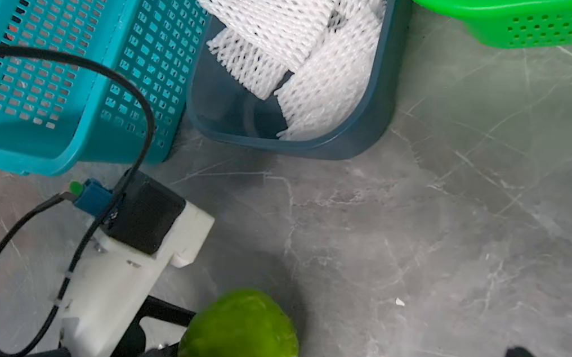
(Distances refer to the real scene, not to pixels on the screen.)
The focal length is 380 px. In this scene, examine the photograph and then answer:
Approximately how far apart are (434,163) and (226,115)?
0.586 feet

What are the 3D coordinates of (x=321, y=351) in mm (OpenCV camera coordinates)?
(27, 113, 272)

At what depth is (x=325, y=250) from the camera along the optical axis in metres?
0.288

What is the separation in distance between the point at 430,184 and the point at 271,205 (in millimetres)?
132

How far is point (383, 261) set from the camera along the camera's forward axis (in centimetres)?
26.2

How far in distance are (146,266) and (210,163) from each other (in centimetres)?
18.5

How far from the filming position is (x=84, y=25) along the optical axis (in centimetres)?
51.8

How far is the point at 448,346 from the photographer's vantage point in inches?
9.04

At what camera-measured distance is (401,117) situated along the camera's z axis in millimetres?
281

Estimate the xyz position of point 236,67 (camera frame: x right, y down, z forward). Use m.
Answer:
(-0.041, -0.089, 0.325)

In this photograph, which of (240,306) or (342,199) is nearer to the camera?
(240,306)

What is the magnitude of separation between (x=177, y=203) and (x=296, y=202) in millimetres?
129

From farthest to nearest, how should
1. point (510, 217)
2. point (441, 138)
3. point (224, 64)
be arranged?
point (224, 64), point (441, 138), point (510, 217)

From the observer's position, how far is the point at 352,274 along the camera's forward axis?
27.2 centimetres

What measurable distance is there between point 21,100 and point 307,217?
391 millimetres

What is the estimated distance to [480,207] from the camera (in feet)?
0.777

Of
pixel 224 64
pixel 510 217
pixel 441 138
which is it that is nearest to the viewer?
pixel 510 217

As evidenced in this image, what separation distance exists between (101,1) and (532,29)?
530mm

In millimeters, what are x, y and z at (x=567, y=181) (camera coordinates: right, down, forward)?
(172, 2, 214)

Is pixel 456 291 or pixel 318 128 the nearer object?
pixel 456 291

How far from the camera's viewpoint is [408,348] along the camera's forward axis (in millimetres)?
242

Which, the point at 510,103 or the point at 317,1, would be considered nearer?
the point at 510,103

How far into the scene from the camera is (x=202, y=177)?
375 mm
